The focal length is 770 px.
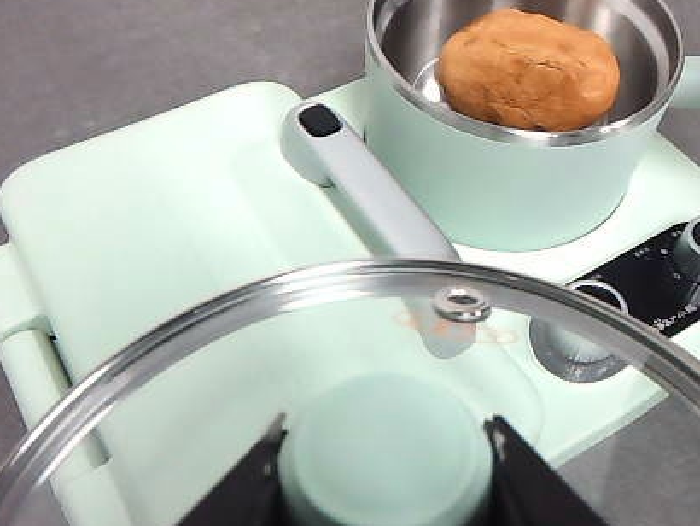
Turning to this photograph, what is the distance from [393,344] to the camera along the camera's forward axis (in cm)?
19.3

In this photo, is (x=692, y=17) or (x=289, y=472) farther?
(x=692, y=17)

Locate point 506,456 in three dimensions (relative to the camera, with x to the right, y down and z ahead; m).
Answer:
(0.021, 0.026, 0.103)

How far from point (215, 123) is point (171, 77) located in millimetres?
169

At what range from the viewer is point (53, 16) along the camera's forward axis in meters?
0.611

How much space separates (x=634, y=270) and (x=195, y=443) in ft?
0.923

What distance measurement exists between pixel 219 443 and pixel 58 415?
1.46 inches

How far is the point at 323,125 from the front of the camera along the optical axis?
0.363 meters

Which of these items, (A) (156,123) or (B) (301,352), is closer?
(B) (301,352)

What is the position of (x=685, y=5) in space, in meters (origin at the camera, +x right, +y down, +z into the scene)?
(0.276, -0.211, 0.628)

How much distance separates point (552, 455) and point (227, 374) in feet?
0.255

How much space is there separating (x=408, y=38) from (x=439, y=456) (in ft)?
1.156

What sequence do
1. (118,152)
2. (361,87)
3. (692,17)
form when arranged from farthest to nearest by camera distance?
(692,17)
(361,87)
(118,152)

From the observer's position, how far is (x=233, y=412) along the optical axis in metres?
0.186

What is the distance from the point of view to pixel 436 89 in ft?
1.422

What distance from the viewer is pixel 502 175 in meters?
0.355

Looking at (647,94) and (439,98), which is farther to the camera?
(439,98)

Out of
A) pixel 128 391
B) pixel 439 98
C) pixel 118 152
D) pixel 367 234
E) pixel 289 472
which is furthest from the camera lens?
pixel 439 98

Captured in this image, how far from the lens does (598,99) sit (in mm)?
375

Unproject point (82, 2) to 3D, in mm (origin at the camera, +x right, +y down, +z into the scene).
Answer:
(-209, -204, 622)

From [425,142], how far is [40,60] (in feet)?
1.152

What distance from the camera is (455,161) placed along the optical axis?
35.9 cm

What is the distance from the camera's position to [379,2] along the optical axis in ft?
1.290
